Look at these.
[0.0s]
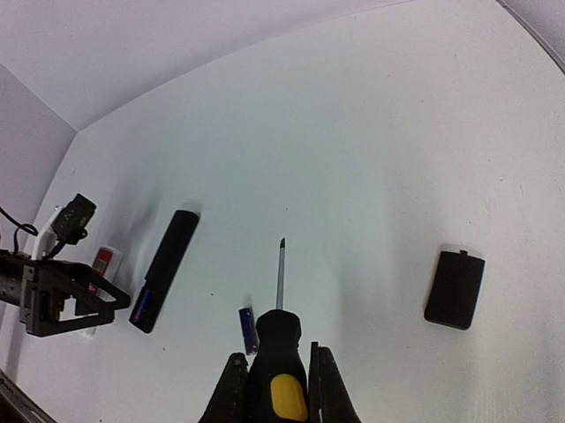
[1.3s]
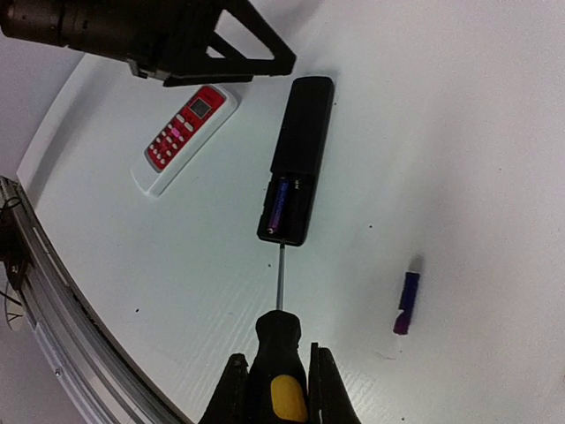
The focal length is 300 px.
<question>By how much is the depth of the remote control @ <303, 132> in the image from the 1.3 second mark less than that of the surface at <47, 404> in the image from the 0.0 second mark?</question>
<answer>74 millimetres.</answer>
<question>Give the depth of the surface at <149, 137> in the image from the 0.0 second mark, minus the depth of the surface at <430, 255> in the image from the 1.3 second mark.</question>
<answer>325 millimetres.</answer>
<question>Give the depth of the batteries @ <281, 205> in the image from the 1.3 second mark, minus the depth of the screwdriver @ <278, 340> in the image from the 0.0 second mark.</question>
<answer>133 millimetres.</answer>
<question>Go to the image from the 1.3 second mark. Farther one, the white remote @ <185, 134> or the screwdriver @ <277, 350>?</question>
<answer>The white remote.</answer>
